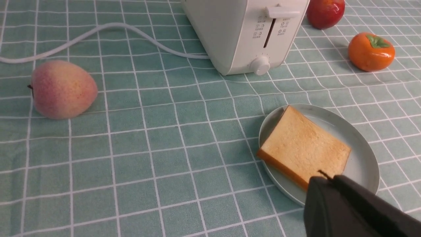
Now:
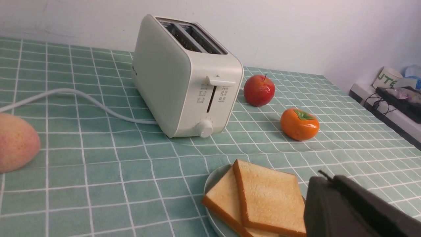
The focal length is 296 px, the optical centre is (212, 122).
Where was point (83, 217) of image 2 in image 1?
[144, 162]
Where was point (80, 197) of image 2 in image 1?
[140, 142]
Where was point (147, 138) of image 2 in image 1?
[200, 75]
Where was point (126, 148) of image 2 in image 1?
[180, 88]
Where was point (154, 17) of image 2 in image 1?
out of view
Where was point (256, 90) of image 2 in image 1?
[322, 10]
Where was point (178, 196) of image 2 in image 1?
[233, 139]
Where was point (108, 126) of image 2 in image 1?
[161, 63]
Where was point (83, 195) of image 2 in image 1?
[142, 139]
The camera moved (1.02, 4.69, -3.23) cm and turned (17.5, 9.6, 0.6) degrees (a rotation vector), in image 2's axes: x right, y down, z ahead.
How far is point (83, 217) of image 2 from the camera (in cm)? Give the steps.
In image 1: (144, 162)
Lens distortion: small
With the camera's turn undone = (144, 162) rotated by (-17.5, -9.6, -0.6) degrees = (80, 268)
Parallax in y = 268 − 217 = 51 px
Pixels from centre = 268 − 122 = 146 px
Depth = (focal length × move down − pixels from centre × move ahead) ÷ parallax = (296 × 4.69 − 146 × (-3.23)) ÷ 51 = (1388.24 − (-471.58)) ÷ 51 = 1859.82 ÷ 51 = 36.5 cm
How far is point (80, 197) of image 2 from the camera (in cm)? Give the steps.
In image 1: (140, 142)
Lens distortion: small
With the camera's turn undone = (140, 142) rotated by (-17.5, -9.6, -0.6) degrees = (77, 243)
Parallax in y = 243 − 197 = 46 px
Pixels from centre = 243 − 122 = 121 px
Depth = (focal length × move down − pixels from centre × move ahead) ÷ parallax = (296 × 4.69 − 121 × (-3.23)) ÷ 46 = (1388.24 − (-390.83)) ÷ 46 = 1779.07 ÷ 46 = 38.7 cm
